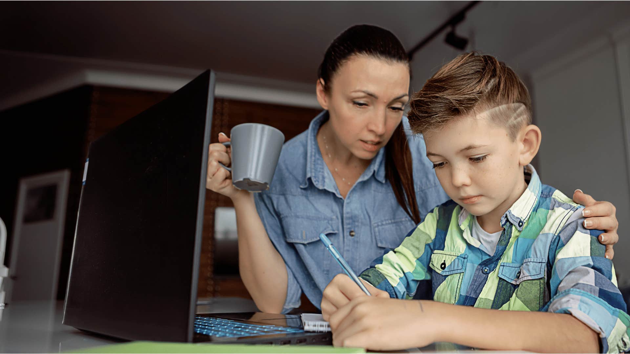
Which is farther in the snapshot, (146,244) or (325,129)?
(325,129)

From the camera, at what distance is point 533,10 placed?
11.1 ft

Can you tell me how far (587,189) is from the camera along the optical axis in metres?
3.73

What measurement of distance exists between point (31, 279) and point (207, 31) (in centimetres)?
277

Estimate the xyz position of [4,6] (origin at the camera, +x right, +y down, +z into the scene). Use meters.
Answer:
(-2.22, -1.22, 3.29)

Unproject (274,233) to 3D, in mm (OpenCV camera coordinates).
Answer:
(-118, 164, 1323)

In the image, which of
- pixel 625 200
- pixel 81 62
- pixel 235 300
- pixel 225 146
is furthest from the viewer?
pixel 81 62

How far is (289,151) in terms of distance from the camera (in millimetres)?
1429

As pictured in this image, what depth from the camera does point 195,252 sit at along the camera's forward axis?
0.52 m

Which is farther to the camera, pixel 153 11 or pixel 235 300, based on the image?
pixel 153 11

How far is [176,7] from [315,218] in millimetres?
2610

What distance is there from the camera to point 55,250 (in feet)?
13.2

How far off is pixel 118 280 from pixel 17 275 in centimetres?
447

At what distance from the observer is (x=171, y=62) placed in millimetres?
4277

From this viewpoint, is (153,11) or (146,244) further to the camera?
(153,11)

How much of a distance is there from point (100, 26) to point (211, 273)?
7.38 ft

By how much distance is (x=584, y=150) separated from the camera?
3748 millimetres

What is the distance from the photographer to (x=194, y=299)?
0.51 metres

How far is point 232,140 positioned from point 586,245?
0.64m

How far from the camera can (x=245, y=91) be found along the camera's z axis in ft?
15.1

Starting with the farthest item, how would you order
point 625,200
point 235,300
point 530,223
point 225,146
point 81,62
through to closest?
1. point 81,62
2. point 625,200
3. point 235,300
4. point 225,146
5. point 530,223

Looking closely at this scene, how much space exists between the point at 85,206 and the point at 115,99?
3.76 m

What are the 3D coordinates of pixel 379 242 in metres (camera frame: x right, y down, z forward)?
(0.18, 0.19, 1.31)
